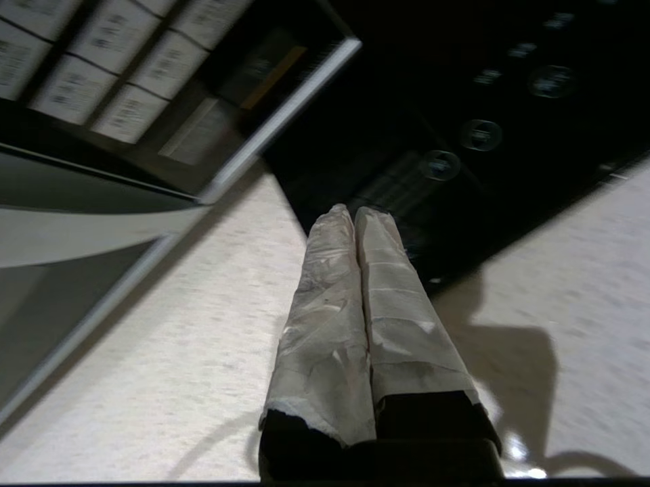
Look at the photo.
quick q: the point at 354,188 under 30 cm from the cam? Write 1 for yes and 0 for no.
1

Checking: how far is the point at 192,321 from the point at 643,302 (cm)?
About 19.4 cm.

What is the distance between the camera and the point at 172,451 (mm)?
About 224 mm.

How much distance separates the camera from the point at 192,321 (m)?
About 0.229 m.

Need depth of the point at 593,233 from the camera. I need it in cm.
About 15.8 cm.

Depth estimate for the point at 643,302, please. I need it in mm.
About 148 mm.

